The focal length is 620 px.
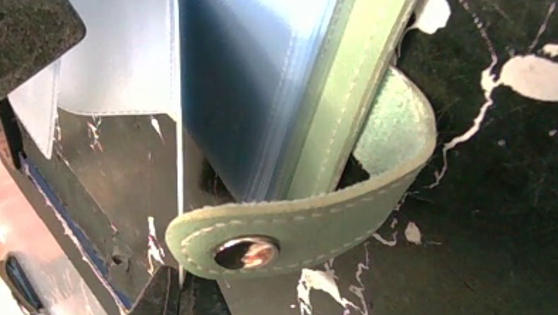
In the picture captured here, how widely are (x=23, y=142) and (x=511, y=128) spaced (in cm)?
34.2

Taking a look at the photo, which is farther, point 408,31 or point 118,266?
point 118,266

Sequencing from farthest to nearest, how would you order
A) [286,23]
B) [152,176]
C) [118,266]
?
1. [118,266]
2. [152,176]
3. [286,23]

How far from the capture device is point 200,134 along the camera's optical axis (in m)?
0.16

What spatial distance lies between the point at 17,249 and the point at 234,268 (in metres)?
0.59

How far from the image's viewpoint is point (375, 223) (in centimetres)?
9.7

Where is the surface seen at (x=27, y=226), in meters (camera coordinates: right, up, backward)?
(-0.209, -0.057, -0.489)

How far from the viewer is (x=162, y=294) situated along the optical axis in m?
0.12

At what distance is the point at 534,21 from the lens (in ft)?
0.27

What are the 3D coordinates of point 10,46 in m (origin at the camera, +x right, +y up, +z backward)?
(-0.047, 0.020, -0.106)

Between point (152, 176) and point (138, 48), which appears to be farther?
point (152, 176)

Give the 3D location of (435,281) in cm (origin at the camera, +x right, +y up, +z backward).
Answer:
(2.9, -2.4, -11.8)

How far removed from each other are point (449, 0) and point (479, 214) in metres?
0.04

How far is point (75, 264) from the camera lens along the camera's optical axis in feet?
1.28

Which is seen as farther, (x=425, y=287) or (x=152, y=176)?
(x=152, y=176)

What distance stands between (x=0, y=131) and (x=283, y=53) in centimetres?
30.8

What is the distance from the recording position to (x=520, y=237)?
0.10 metres

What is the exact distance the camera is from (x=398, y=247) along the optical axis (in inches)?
4.80

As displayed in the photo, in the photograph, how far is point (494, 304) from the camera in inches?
4.25

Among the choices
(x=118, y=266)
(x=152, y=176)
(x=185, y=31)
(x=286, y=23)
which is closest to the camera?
(x=286, y=23)

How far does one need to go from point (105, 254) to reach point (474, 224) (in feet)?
0.80

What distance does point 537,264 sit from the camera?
9.8 cm
